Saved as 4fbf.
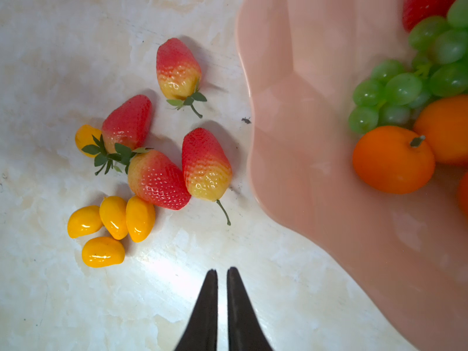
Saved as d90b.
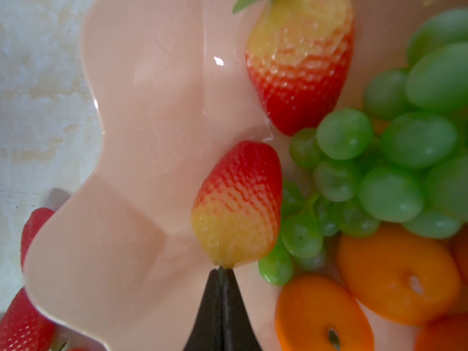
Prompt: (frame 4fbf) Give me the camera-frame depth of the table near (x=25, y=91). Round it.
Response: 23 cm

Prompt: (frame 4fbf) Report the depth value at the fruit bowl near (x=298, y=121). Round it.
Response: 15 cm

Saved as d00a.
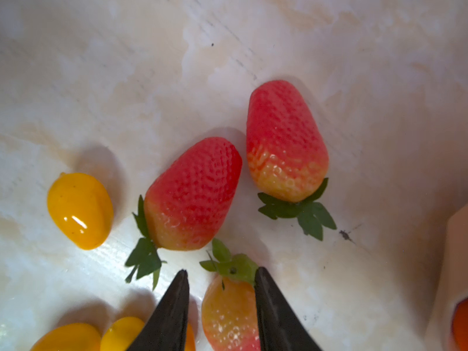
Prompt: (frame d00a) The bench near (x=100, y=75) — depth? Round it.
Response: 10 cm

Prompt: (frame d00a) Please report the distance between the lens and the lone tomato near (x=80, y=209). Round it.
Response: 9 cm

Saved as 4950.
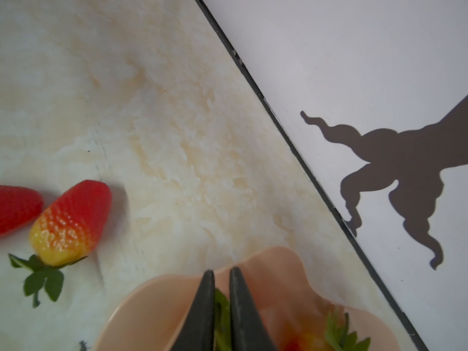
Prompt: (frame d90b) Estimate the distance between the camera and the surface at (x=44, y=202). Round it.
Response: 16 cm

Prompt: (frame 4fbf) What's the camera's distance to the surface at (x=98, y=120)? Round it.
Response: 21 cm

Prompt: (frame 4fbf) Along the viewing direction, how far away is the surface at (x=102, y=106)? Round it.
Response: 21 cm

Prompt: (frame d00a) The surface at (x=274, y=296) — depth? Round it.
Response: 8 cm

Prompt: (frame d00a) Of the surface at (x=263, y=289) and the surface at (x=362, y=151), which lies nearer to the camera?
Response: the surface at (x=263, y=289)

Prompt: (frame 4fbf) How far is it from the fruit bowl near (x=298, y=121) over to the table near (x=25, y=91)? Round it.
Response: 32 cm

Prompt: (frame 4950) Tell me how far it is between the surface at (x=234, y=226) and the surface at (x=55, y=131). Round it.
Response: 19 cm

